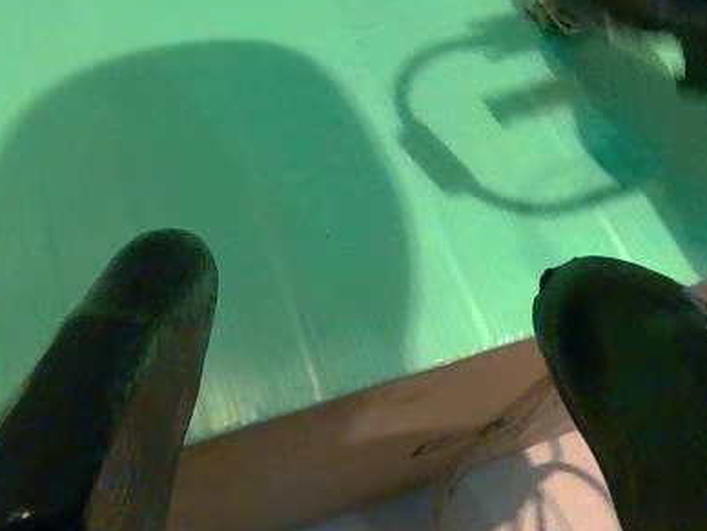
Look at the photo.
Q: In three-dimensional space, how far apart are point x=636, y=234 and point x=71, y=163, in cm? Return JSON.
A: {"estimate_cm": 19.7}
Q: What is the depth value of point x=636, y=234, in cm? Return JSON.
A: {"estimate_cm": 25.9}
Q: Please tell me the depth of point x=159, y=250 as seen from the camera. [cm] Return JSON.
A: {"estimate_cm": 9.2}
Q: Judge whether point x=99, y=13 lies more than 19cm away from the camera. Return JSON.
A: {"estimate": true}
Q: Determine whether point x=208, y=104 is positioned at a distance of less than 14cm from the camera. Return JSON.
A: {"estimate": false}
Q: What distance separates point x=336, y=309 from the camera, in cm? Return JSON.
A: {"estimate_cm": 23.6}
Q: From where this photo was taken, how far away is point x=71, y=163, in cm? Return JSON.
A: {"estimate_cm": 25.0}
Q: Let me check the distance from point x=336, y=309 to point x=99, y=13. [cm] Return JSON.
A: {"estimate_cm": 15.4}
